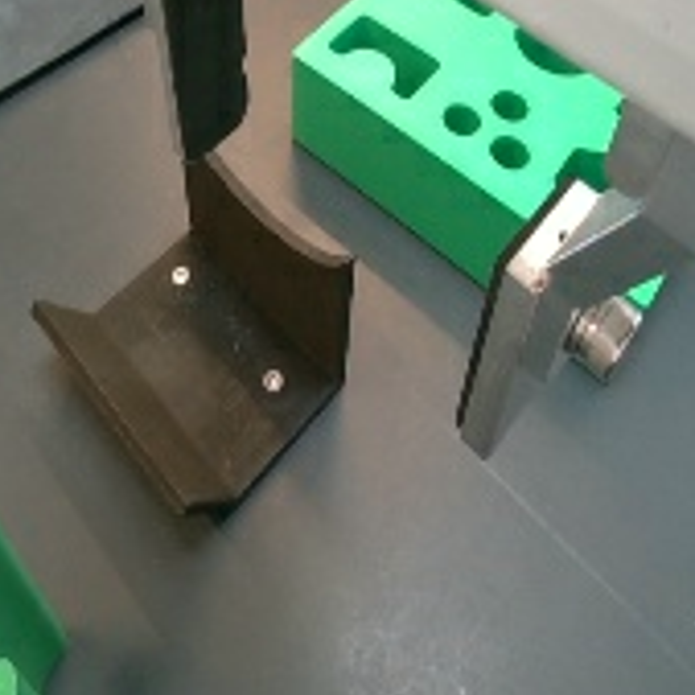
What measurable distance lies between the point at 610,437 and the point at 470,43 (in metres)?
0.199

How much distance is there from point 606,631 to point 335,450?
14.0cm

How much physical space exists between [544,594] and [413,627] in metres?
0.063

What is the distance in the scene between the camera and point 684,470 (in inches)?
13.24

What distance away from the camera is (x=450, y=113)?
383 mm

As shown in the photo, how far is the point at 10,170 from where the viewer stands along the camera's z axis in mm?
402

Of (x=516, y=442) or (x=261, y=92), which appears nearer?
(x=516, y=442)

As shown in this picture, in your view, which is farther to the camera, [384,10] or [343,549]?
[384,10]

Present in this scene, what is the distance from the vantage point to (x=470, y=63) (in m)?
0.399

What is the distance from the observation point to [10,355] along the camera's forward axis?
1.106 feet

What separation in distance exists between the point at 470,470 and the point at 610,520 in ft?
0.227

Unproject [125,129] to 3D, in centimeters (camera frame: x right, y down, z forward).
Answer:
(-15.0, -11.0, 42.7)

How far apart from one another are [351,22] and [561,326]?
341 mm

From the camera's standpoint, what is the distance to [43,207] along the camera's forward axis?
0.389 meters

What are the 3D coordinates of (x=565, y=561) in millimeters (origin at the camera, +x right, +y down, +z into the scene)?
(103, 76, 308)

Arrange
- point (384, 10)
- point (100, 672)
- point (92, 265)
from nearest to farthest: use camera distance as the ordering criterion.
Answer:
point (100, 672) < point (92, 265) < point (384, 10)

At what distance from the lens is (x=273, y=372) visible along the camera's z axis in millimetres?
330

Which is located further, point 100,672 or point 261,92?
point 261,92

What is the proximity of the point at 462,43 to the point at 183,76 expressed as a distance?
30.1 centimetres

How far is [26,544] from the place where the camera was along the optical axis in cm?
28.9

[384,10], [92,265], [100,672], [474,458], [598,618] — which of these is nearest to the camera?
[100,672]

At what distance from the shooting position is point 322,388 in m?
0.334

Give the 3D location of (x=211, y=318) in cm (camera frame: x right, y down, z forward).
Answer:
(-7.5, -1.2, 34.9)
